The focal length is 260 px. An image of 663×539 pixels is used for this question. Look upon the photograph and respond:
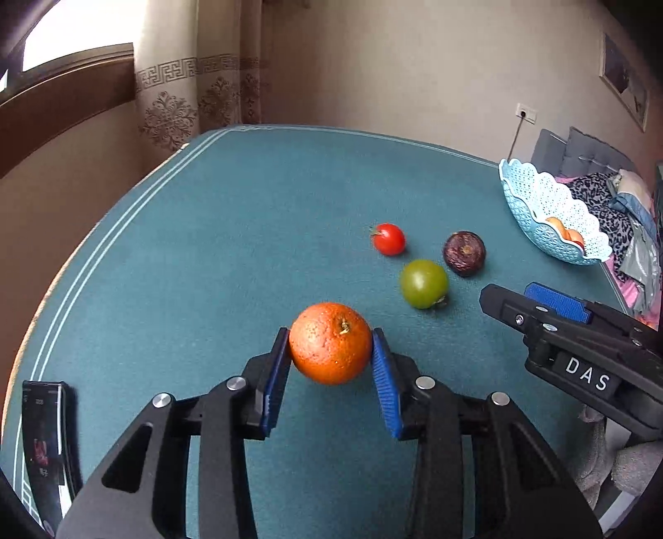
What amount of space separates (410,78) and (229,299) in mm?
1461

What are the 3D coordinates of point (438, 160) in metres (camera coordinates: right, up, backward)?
(0.203, 0.206, -0.406)

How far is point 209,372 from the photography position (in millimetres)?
132

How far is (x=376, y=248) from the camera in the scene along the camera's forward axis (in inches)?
8.24

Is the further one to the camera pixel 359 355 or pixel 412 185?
pixel 412 185

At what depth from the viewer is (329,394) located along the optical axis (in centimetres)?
13.3

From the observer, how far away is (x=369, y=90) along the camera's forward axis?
1.11 m

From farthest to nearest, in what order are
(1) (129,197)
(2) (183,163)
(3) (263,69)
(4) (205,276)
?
(3) (263,69) > (2) (183,163) > (1) (129,197) > (4) (205,276)

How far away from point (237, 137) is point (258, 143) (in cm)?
5.3

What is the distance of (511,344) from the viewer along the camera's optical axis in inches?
6.30

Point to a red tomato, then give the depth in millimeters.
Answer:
(388,239), 199 millimeters

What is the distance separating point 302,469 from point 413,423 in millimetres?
80

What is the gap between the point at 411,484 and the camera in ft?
0.32

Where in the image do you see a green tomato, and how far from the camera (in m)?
[423,283], 0.161 m

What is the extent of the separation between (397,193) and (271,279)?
190 millimetres

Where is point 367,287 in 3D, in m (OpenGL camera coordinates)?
(0.029, -0.011, -0.187)

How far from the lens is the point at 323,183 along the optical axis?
285 mm

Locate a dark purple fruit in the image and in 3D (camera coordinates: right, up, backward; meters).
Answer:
(464, 253), at (0.117, 0.017, -0.197)

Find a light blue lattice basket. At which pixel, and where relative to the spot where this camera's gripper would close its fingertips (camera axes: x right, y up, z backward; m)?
(538, 199), offset (0.358, 0.159, -0.181)

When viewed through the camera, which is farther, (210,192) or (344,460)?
(210,192)

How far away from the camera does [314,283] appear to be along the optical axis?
18.5cm
